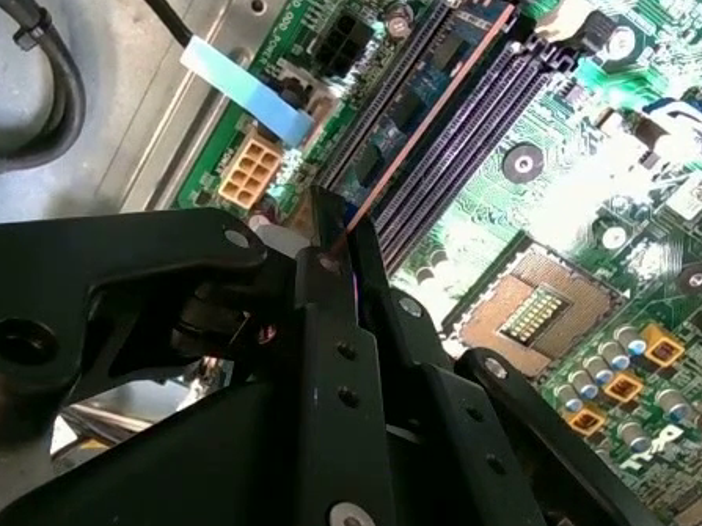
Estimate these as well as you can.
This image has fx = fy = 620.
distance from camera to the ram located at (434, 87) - 16 centimetres.
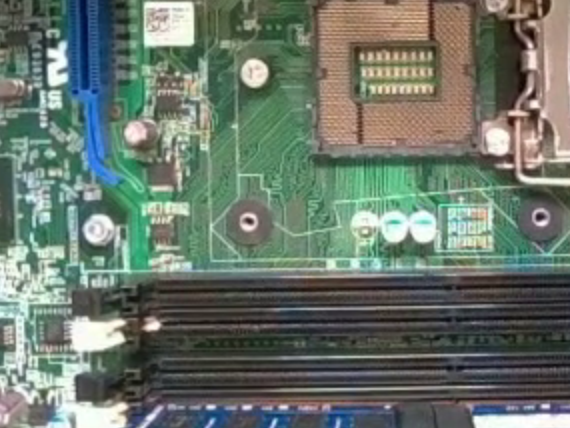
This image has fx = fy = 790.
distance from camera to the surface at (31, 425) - 22 centimetres.
